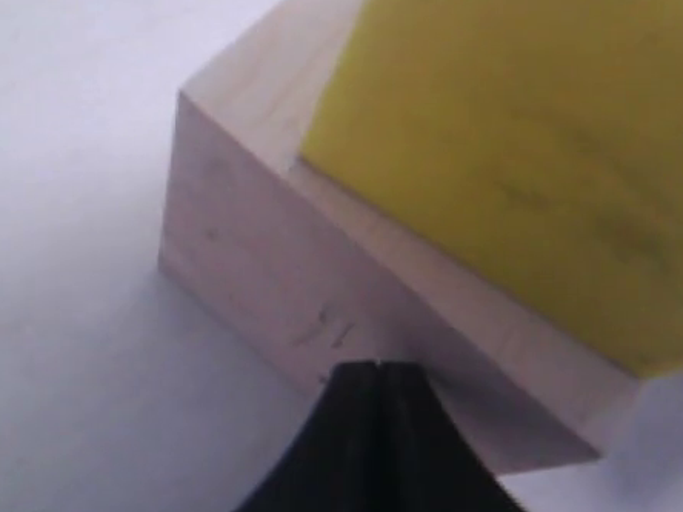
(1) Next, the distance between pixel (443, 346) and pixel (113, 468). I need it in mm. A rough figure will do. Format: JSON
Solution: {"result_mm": 85}
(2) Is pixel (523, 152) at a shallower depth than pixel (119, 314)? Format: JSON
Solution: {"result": true}
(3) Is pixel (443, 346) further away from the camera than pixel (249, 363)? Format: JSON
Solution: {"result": false}
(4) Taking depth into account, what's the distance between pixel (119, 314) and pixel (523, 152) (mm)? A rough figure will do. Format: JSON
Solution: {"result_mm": 114}
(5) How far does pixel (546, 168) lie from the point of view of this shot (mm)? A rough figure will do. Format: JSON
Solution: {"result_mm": 80}
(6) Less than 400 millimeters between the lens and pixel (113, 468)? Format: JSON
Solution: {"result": true}
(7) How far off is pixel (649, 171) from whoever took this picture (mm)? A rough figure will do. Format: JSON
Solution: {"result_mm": 73}
